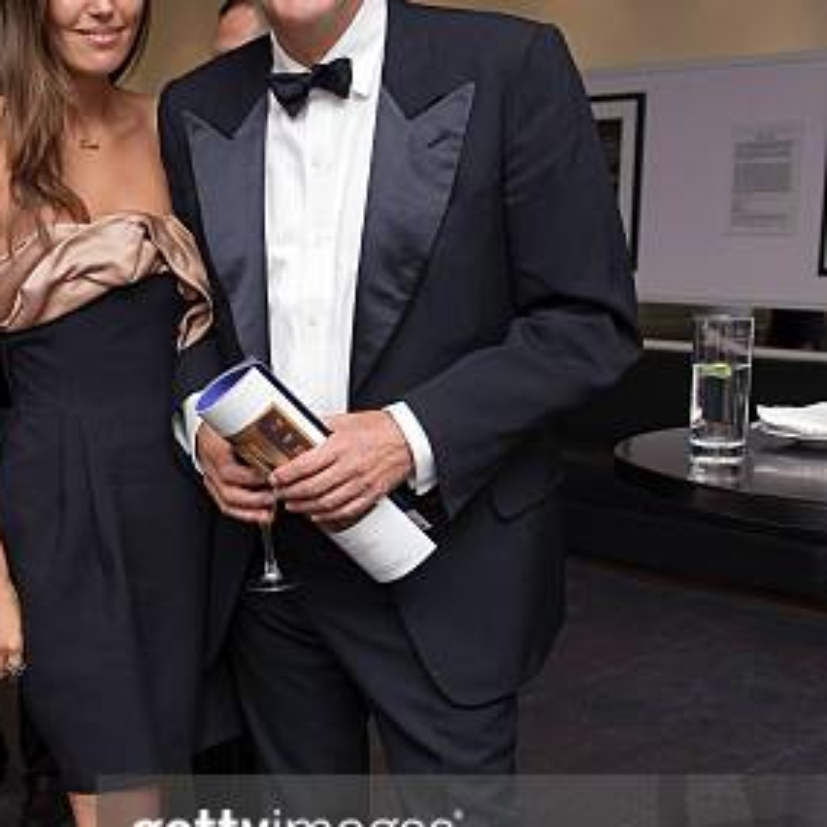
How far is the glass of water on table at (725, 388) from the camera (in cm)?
225.8
